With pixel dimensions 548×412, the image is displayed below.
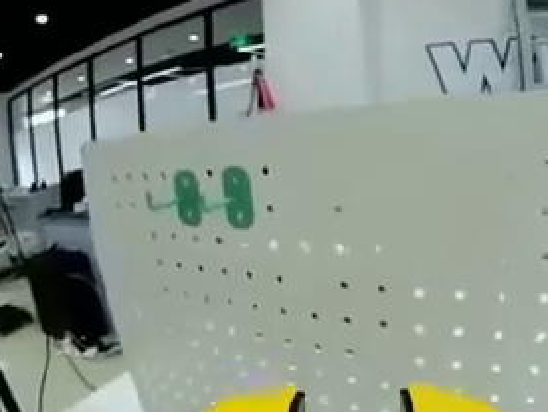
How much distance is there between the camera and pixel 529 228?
197 mm

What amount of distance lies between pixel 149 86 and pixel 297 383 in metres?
4.552

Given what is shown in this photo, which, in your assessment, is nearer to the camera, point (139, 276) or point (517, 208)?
point (517, 208)

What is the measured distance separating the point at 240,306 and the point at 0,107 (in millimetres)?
7058

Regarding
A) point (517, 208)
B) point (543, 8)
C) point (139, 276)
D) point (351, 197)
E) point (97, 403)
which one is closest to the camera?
point (517, 208)

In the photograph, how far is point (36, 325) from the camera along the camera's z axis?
104.32 inches

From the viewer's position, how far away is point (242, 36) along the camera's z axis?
359.1 cm

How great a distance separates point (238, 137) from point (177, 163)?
68mm

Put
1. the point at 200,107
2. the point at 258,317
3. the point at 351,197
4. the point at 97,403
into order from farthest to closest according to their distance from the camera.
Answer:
the point at 200,107
the point at 97,403
the point at 258,317
the point at 351,197

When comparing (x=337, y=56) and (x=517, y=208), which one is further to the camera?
(x=337, y=56)

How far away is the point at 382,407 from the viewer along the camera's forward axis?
0.275 metres

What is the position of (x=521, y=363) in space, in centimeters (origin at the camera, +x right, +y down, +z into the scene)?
(14.9, 10.0, 21.3)

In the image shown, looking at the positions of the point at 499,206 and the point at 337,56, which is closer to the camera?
the point at 499,206

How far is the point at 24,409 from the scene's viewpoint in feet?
5.490

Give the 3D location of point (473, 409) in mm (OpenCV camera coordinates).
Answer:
(45, 49, 83)

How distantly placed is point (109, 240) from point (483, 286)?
13.85 inches

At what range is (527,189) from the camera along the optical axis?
194 mm

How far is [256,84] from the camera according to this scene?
263.8 centimetres

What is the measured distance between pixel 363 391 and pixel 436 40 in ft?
8.439

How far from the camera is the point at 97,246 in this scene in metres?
0.431

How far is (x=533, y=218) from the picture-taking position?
0.195 m

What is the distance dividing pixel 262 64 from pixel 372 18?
0.806 m

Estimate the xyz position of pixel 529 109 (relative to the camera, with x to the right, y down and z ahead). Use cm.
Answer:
(13.1, -5.1, 18.5)
